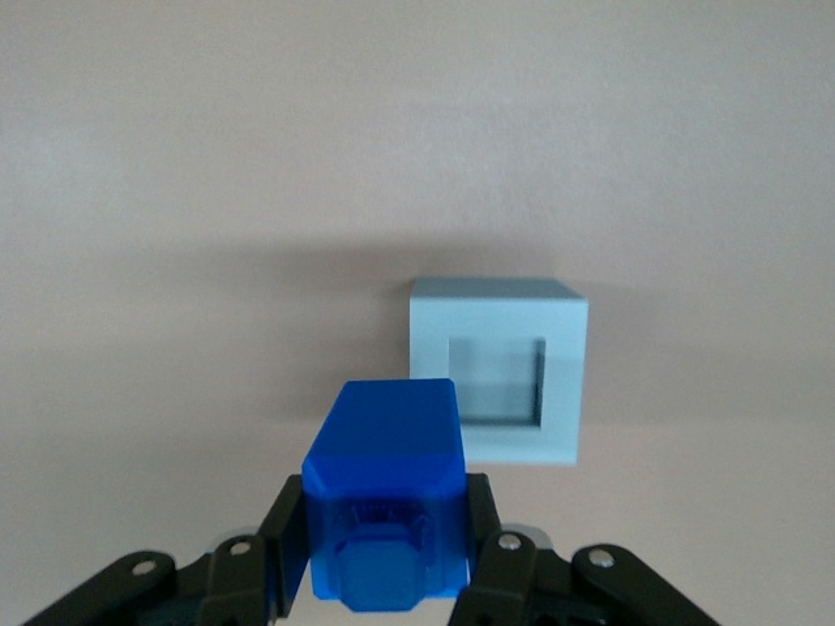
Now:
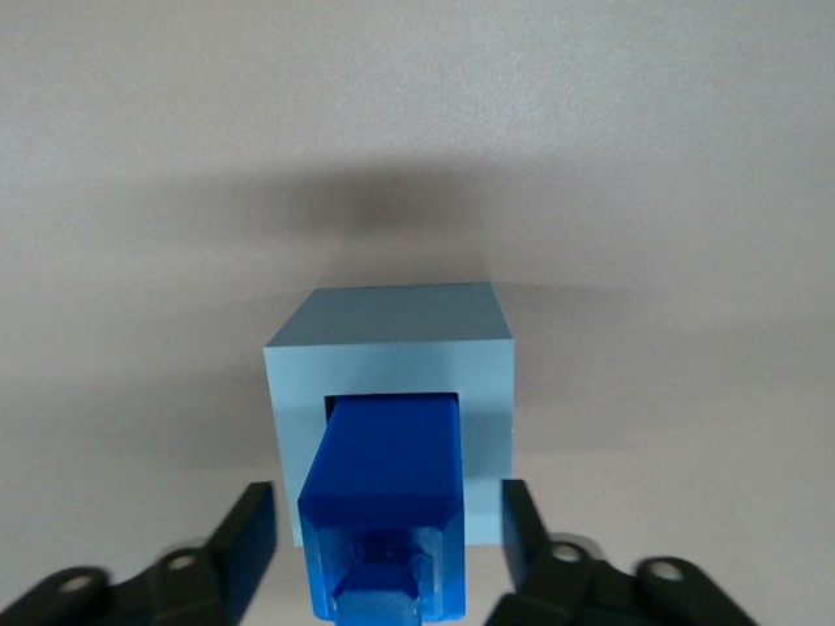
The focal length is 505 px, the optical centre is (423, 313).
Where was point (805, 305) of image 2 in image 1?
[791, 312]
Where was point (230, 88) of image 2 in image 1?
[375, 120]
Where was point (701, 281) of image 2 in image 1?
[713, 288]
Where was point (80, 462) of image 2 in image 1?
[203, 407]
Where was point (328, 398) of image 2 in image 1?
[451, 338]
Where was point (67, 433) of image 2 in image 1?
[198, 382]
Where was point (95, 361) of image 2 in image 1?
[234, 322]
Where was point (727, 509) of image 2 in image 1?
[730, 480]
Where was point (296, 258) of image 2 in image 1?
[407, 250]
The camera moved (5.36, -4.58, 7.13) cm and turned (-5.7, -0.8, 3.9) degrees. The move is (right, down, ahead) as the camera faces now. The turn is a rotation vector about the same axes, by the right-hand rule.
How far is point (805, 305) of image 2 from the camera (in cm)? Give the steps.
In image 1: (791, 312)
Lens distortion: small
With the camera's turn undone = (791, 312) rotated by (5.7, 0.8, -3.9) degrees = (802, 236)
Disparity in y = 236 - 305 = -69 px
Pixels from centre = 236 - 313 = -77 px
Depth = (focal length * move down - pixels from centre * move ahead) / disparity = (505 * (-4.58) - (-77) * 7.13) / (-69) = (-2312.9 - (-549.01)) / (-69) = -1763.89 / (-69) = 25.6 cm
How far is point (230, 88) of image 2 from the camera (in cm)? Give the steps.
In image 1: (375, 120)
Lens distortion: small
With the camera's turn undone = (375, 120) rotated by (5.7, 0.8, -3.9) degrees = (365, 64)
Disparity in x = 365 - 230 = 135 px
Pixels from centre = 365 - 423 = -58 px
Depth = (focal length * move right - pixels from centre * move ahead) / disparity = (505 * 5.36 - (-58) * 7.13) / 135 = (2706.8 - (-413.54)) / 135 = 3120.34 / 135 = 23.1 cm
